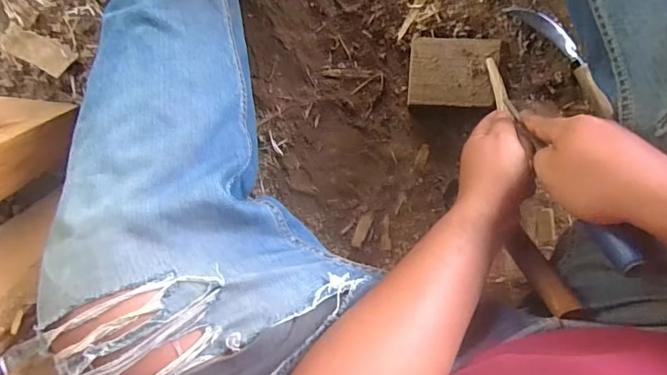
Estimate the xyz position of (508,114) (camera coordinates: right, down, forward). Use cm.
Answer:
(18.2, -7.6, 48.8)

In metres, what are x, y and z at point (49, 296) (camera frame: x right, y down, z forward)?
(-0.209, 0.081, 0.353)

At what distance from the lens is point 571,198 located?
0.36 m

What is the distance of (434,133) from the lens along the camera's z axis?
2.106 feet

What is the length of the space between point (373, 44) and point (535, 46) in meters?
0.21

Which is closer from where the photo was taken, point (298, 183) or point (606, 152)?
point (606, 152)

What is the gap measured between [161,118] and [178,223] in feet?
0.33

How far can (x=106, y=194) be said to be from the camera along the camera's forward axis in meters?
0.38

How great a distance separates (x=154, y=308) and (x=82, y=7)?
48.9 cm

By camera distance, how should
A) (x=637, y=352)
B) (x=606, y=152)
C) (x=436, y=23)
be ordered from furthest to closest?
(x=436, y=23) > (x=606, y=152) > (x=637, y=352)

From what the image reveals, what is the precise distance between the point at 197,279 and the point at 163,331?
0.142ft

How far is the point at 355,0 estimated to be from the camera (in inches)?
24.62

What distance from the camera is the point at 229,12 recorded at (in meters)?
0.52

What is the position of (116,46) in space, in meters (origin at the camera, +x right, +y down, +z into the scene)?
(-0.203, -0.132, 0.451)

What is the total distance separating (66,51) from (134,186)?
37.4 centimetres

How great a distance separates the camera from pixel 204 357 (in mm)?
343

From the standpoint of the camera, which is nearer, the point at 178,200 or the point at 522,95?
the point at 178,200

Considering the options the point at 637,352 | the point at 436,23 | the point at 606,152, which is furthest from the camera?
the point at 436,23

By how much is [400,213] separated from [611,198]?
329 millimetres

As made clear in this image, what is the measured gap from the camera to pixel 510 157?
1.378ft

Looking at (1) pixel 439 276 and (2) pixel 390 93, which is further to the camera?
(2) pixel 390 93

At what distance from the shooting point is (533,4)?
2.015 feet

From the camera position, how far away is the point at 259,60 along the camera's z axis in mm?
632
